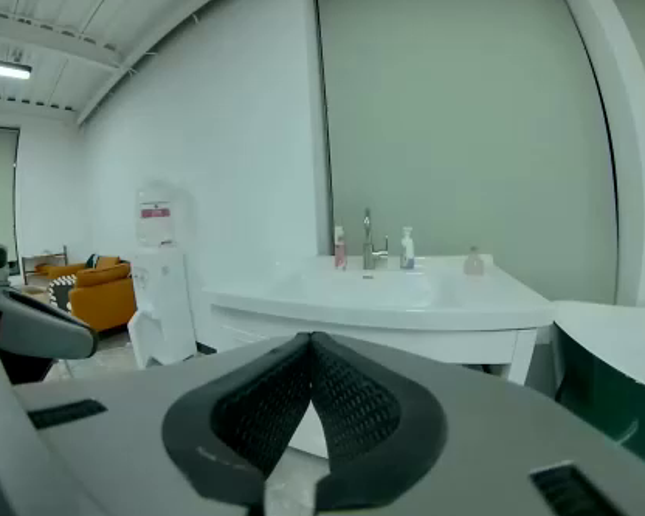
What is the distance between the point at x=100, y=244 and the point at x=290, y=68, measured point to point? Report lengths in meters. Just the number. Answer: 3.242
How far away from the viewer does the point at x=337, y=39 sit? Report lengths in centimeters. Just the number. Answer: 101.4
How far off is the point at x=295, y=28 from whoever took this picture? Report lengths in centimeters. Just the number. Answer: 93.8
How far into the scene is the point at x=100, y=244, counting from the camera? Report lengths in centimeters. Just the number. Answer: 238.0
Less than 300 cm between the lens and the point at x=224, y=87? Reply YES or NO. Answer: YES.
